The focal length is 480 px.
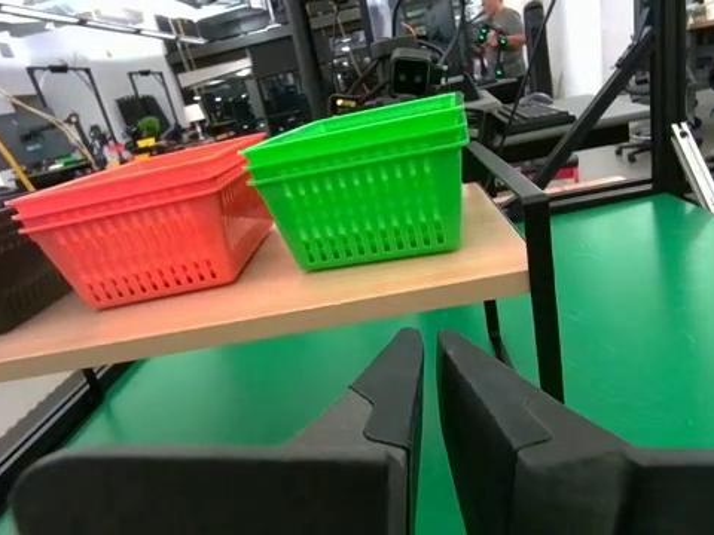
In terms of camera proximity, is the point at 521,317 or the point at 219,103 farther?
the point at 219,103

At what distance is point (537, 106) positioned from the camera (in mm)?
1449

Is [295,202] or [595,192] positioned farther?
[595,192]

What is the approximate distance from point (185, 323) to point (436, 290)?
12.4 centimetres

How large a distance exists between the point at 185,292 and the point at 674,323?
1.249ft

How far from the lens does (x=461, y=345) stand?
0.304 ft

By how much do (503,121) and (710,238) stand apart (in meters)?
0.769

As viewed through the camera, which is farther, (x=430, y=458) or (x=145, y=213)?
(x=430, y=458)

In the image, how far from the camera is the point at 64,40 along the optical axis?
3.852 meters

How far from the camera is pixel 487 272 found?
217 millimetres

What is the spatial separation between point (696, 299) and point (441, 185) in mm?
326

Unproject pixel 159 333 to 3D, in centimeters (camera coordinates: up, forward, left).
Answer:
(-3.2, 23.6, 9.4)

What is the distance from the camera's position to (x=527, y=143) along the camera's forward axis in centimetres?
123.7

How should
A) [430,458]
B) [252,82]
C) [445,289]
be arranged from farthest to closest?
[252,82] > [430,458] > [445,289]

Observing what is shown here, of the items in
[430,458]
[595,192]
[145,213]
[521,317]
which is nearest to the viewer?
[145,213]

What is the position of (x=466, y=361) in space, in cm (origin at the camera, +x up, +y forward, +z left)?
(-1.7, 8.4, -1.9)

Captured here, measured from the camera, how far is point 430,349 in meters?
0.439

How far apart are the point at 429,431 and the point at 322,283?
158 mm

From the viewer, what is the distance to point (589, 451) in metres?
0.054

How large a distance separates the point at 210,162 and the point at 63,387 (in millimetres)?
420

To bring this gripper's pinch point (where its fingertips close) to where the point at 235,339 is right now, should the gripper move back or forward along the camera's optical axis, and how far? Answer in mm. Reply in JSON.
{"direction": "forward", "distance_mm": 125}

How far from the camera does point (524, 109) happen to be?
1.407m

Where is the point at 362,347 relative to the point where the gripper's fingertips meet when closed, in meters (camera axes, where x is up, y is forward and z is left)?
(-0.060, 0.373, 0.010)

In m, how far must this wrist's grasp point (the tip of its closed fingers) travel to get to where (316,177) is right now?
0.146

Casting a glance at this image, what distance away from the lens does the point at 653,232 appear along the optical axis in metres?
0.572

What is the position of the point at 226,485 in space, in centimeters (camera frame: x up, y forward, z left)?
(-1.6, 3.5, 0.9)

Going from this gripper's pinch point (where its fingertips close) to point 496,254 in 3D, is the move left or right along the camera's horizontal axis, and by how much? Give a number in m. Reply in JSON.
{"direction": "right", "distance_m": 0.053}
